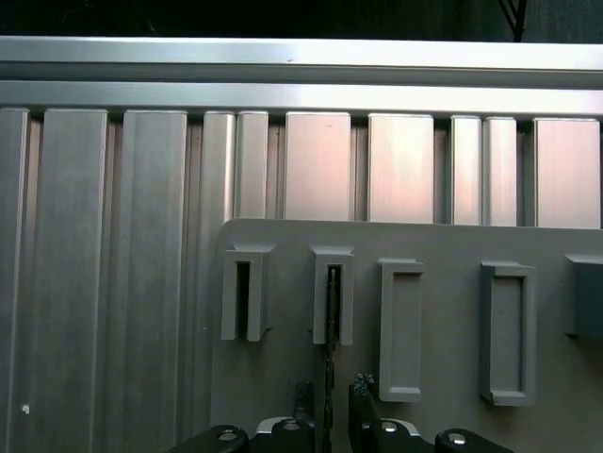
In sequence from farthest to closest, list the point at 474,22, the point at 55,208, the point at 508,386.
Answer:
the point at 474,22 → the point at 55,208 → the point at 508,386

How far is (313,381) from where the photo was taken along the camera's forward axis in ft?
0.536

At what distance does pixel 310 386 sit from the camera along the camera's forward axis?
6.00 inches

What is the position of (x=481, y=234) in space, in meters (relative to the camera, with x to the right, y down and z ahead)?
(0.083, 0.001, 0.169)

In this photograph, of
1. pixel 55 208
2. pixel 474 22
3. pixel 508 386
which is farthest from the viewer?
pixel 474 22

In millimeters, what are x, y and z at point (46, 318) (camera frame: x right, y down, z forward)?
(-121, 41, 176)

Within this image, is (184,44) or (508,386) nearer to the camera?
(508,386)

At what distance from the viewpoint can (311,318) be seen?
166 millimetres

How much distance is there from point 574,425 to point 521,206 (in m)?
0.101

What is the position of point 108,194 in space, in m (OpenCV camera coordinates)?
(-0.093, -0.018, 0.181)

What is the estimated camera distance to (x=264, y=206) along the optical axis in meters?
0.177

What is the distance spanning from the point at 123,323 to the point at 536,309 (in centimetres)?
19.1

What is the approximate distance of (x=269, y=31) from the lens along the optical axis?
1.016 meters

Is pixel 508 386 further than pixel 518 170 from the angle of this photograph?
No

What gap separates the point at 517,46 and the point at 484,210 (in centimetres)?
8.1

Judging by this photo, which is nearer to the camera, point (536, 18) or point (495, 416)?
point (495, 416)

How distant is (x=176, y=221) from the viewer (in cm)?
17.8

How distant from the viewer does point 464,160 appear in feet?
0.581

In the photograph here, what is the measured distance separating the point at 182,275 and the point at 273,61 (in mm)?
111

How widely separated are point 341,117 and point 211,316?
0.369 ft

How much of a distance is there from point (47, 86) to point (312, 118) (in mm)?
130

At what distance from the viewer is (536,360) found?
0.167 m

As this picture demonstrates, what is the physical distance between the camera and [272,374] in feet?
0.553
